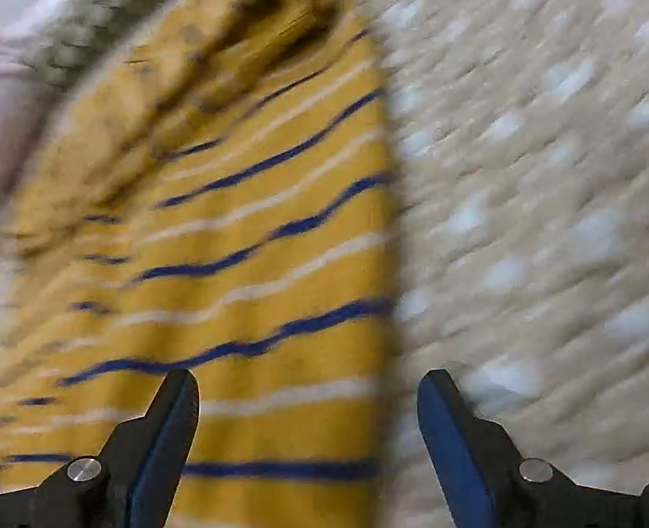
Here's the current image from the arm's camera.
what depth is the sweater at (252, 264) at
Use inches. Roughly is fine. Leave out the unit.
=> 7
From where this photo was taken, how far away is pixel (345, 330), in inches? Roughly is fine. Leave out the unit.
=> 6
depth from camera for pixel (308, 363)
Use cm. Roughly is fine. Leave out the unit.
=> 14
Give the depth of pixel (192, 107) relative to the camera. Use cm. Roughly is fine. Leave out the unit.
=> 25
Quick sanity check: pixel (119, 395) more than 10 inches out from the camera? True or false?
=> False
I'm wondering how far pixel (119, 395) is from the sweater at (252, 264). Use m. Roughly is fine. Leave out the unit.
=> 0.08
